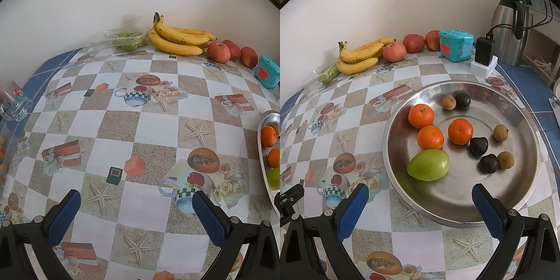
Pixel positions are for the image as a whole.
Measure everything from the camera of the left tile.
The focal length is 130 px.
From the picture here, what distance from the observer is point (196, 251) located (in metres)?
0.122

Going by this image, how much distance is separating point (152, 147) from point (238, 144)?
6.03 inches

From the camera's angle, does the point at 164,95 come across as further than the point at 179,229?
Yes

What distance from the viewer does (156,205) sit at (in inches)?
6.32

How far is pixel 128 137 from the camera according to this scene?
21.4 cm

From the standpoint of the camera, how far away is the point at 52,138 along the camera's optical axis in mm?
233

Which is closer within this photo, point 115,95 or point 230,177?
point 230,177

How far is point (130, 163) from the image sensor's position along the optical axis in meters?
0.194

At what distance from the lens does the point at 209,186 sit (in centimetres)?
16.5

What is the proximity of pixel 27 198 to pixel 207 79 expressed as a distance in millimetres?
470

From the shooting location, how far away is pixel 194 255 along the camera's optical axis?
0.394 ft

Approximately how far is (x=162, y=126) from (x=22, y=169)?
31.1 centimetres

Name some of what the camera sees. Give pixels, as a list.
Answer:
- glass mug (15, 102)

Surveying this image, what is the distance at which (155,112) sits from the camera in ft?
0.763

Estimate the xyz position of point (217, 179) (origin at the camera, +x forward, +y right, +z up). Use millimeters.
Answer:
(168, 115, -56)

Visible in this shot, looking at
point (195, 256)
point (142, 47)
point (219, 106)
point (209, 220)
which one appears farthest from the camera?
point (142, 47)

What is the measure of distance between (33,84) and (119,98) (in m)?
0.435

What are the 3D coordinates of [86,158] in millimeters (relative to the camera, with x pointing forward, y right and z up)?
(204, -86, -29)
